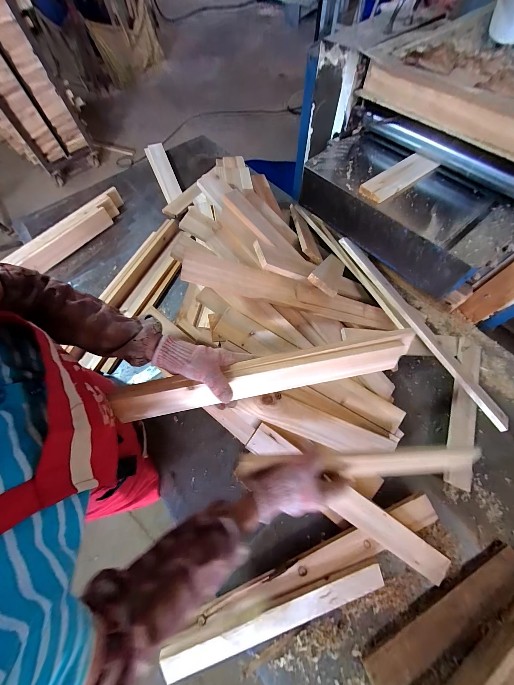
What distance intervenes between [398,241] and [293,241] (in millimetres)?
265

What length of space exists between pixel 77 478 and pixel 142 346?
17.7cm

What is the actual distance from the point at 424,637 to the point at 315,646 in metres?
0.21

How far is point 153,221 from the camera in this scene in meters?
0.97

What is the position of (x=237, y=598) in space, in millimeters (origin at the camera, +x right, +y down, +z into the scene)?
(-39, 518, 473)

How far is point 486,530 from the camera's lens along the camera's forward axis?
528 mm

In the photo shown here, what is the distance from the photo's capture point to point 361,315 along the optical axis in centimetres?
57.7

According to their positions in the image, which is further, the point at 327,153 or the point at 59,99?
the point at 59,99

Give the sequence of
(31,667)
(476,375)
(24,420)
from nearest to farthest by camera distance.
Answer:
(31,667) → (24,420) → (476,375)

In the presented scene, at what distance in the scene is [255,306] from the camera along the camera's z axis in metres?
0.48

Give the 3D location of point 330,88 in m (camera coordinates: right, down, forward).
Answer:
(0.200, -0.695, 0.637)

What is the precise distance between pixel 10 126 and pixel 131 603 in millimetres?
2833

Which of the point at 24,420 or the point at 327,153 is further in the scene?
the point at 327,153

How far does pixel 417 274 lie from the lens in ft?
1.96

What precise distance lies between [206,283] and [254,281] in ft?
0.31

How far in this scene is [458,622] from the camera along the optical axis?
45.7 centimetres

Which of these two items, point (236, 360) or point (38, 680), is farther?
point (236, 360)

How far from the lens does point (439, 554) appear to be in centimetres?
49.4

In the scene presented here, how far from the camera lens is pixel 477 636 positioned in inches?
17.88

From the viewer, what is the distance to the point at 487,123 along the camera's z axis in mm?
487

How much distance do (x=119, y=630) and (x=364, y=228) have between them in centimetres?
85.4

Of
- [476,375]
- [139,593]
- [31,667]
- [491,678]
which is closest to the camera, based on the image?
[31,667]

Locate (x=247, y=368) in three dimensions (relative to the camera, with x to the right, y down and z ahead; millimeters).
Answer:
(-16, 42, 380)
